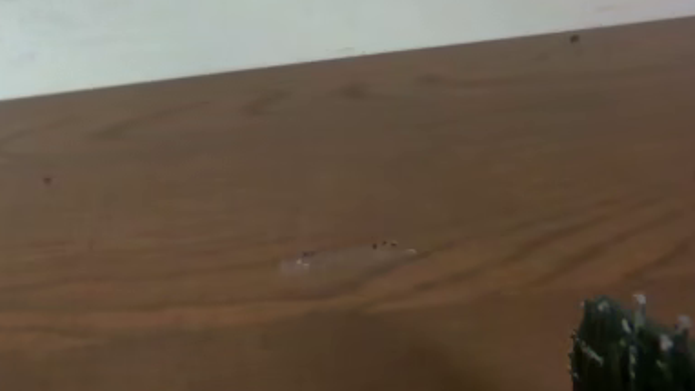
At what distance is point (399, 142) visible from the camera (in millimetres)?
475

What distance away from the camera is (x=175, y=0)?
541 mm

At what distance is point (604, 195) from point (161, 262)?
0.29 m

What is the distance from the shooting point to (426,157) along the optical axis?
17.97 inches

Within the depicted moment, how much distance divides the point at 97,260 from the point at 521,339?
25.5 centimetres

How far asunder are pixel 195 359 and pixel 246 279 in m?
0.06

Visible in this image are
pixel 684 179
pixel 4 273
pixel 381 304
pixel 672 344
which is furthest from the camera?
pixel 684 179

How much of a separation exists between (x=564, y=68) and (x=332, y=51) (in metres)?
0.22

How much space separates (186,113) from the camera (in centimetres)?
53.1

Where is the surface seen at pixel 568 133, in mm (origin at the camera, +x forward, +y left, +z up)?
(477, -166, 48)

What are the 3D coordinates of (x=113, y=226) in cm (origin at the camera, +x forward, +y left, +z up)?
(39.7, 16.3, -2.2)

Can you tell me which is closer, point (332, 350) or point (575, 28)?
point (332, 350)

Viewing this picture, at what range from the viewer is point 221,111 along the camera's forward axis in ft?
1.73

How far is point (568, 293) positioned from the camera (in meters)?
0.34

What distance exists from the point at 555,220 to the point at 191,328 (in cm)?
23.3

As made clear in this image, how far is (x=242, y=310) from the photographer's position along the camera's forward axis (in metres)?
0.33

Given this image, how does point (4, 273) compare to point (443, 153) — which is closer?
point (4, 273)

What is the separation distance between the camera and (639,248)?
0.37 metres

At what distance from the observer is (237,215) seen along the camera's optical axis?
40.3 centimetres

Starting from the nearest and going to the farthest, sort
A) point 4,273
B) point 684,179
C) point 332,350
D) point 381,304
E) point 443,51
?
point 332,350
point 381,304
point 4,273
point 684,179
point 443,51

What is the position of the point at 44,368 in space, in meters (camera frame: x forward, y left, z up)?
(0.299, 0.161, -0.092)

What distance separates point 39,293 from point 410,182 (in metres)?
0.26

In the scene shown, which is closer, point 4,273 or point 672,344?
point 672,344
